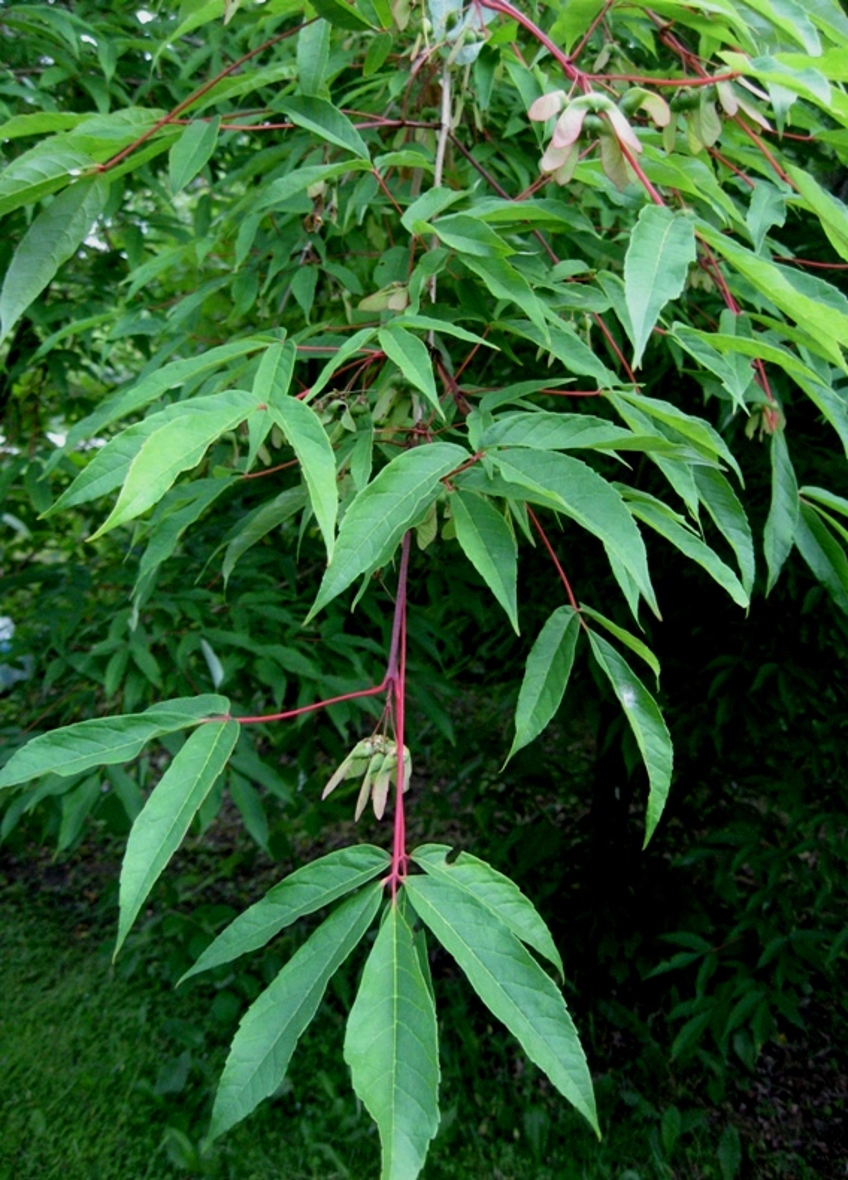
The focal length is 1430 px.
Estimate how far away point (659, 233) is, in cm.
50.2
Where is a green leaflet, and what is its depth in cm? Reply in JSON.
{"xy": [287, 1011], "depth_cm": 44.7}
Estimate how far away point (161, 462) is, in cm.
43.5
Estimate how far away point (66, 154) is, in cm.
54.8
